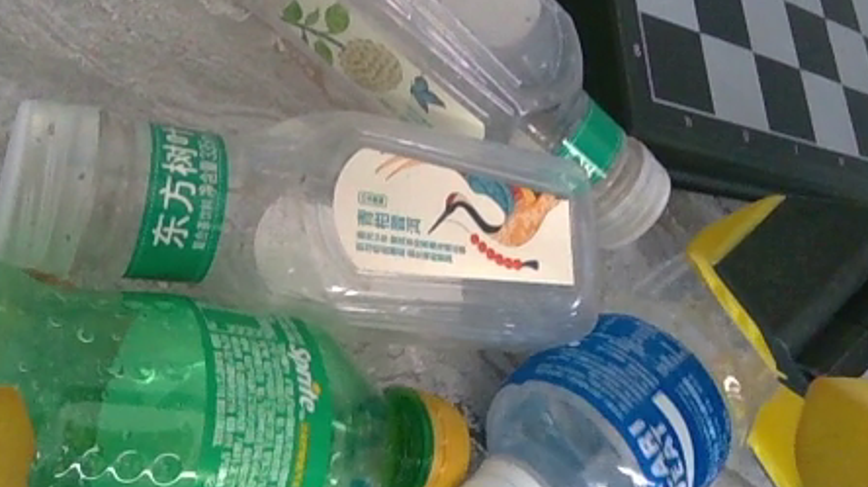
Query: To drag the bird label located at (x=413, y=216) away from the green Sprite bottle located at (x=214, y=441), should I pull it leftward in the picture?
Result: no
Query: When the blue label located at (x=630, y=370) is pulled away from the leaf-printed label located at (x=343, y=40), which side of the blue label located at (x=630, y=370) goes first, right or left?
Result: right
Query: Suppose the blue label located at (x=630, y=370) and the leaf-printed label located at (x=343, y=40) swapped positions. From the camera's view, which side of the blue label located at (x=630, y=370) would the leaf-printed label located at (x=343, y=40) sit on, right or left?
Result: right
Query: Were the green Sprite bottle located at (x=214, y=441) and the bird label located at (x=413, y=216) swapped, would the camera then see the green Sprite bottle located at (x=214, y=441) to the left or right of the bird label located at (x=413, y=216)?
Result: right
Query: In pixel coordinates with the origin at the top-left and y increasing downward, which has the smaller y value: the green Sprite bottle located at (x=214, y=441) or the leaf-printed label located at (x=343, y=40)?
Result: the leaf-printed label
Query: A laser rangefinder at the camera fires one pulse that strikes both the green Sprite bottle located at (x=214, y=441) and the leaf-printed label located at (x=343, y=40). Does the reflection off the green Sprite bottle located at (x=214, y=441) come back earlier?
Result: yes
